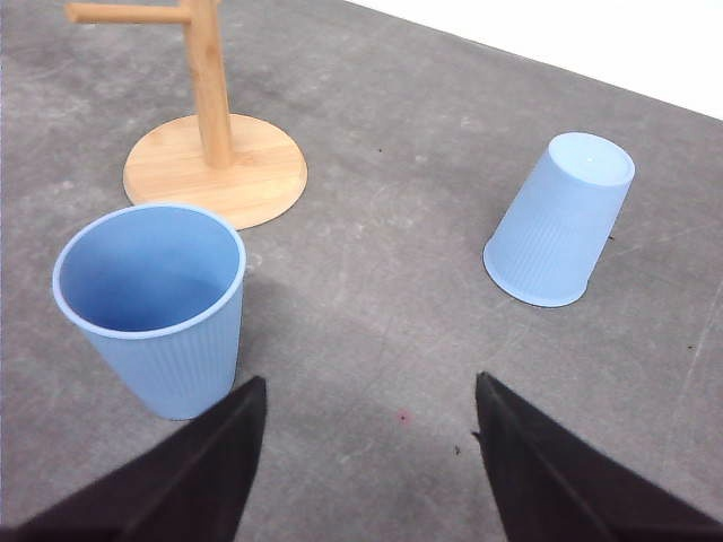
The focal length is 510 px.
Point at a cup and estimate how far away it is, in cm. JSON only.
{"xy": [149, 277], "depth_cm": 28.9}
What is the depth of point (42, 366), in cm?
31.2
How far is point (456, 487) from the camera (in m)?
0.29
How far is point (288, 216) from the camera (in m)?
0.42
